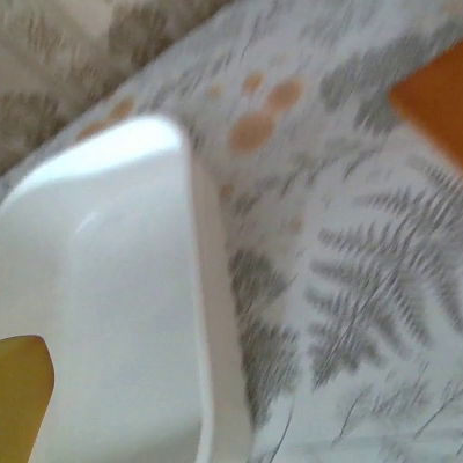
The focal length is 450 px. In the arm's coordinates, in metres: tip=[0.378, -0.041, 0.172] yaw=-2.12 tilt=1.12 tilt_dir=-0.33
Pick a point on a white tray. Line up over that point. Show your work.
White tray: at (103, 259)
Where the gripper would land: (414, 440)
Offset right in the picture ≈ -0.204 m
Offset up in the picture ≈ 0.134 m
Picture right, in the arm's axes = (cos(yaw), sin(yaw)) = (cos(-2.12), sin(-2.12)) = (-0.522, -0.853)
Picture up, in the arm's axes = (-sin(yaw), cos(yaw)) = (0.853, -0.522)
Move = offset right · picture right + offset up · picture up = -0.204 · (-0.522, -0.853) + 0.134 · (0.853, -0.522) = (0.221, 0.104) m
Target = tip + move = (0.378, -0.041) + (0.221, 0.104) = (0.599, 0.063) m
Distance to move = √(0.221² + 0.104²) = 0.244 m
Lined up to begin with (within 0.02 m)? 0.244 ≥ 0.02, so no
